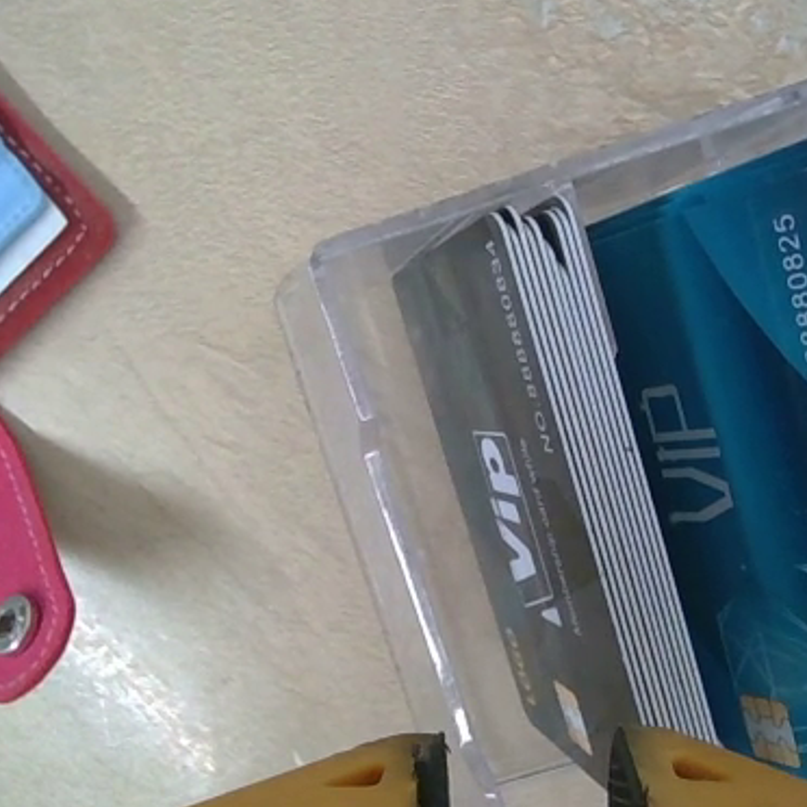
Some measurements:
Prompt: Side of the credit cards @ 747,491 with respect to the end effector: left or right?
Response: I'm going with right.

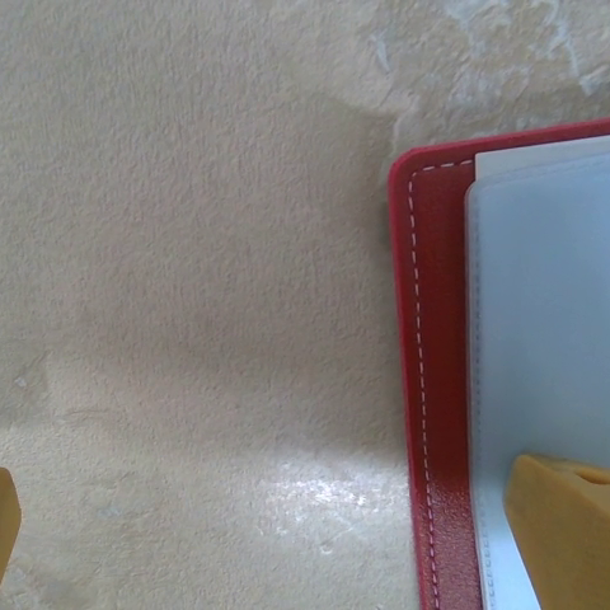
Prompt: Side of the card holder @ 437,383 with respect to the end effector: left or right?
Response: I'm going with right.

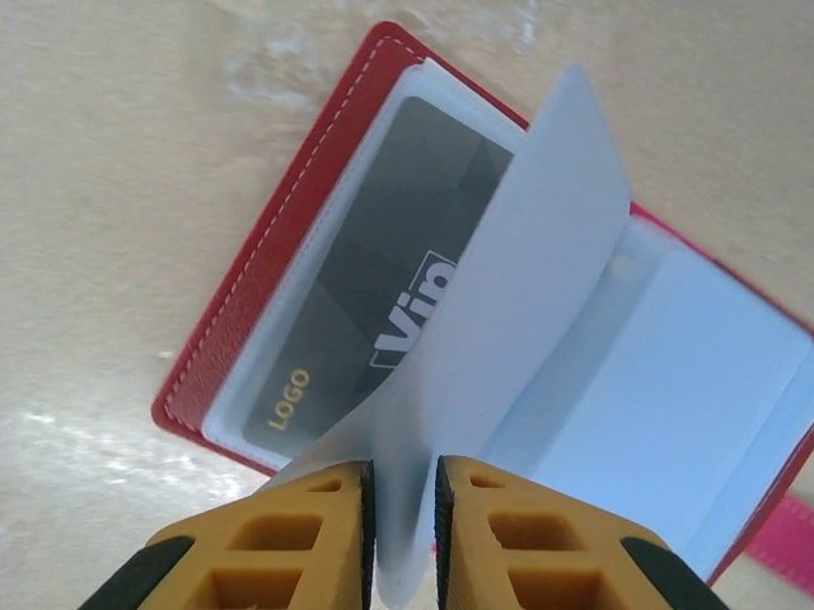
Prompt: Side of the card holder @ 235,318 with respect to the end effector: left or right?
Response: I'm going with left.

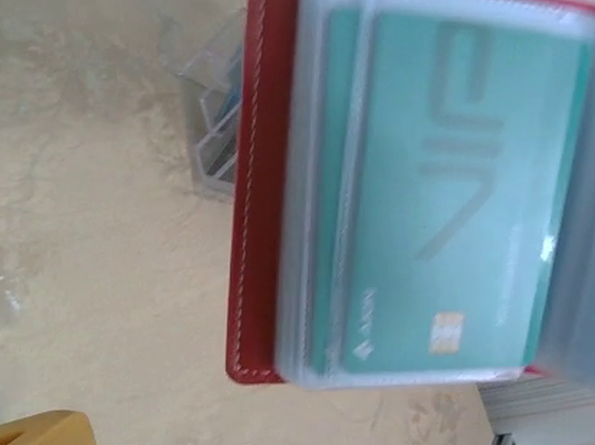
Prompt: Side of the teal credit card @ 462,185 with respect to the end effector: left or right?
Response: I'm going with right.

